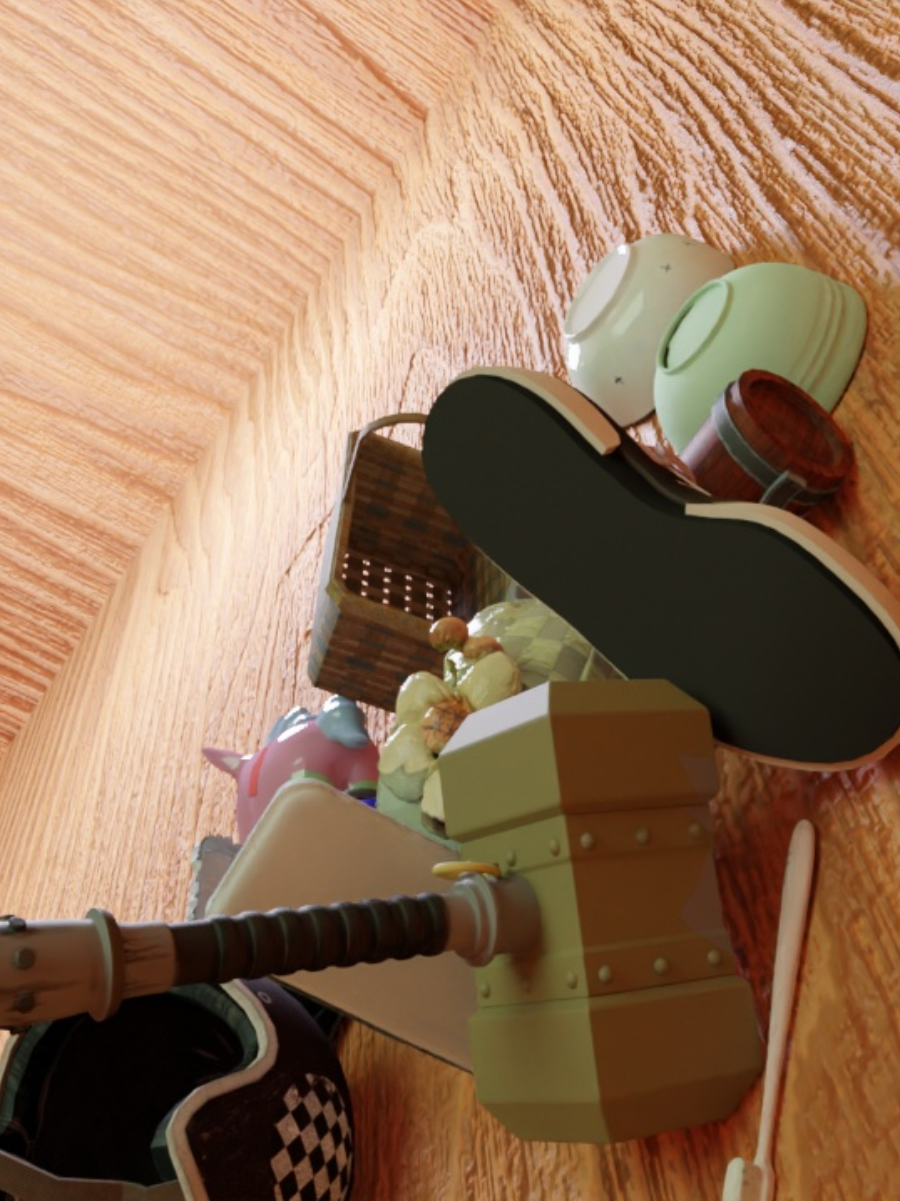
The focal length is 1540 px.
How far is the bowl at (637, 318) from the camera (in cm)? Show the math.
Edges: (699, 240), (603, 411)
Actual size ≈ 14.6 cm
Size in the image = √((699 − 603)² + (411 − 240)²) = 196 px
Depth = focal length × actual size ÷ size in the image = 1540 × 14.6 ÷ 196 = 114.7 cm
